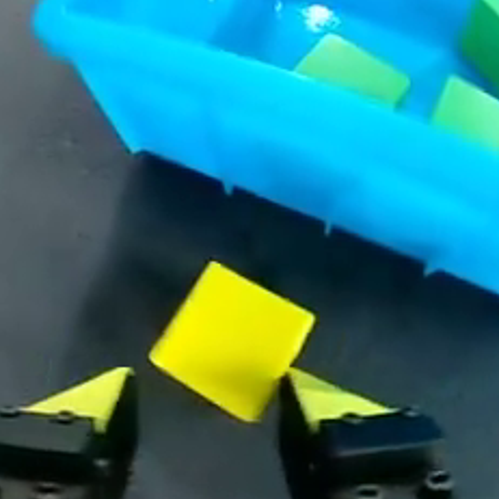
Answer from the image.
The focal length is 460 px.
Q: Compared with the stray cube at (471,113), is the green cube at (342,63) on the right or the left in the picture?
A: left
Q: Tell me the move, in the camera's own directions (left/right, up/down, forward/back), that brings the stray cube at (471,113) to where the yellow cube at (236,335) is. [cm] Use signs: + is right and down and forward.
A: -7, 6, -1
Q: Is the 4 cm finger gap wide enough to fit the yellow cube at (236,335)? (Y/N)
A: Y.
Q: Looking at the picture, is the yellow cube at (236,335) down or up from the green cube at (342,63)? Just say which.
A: down
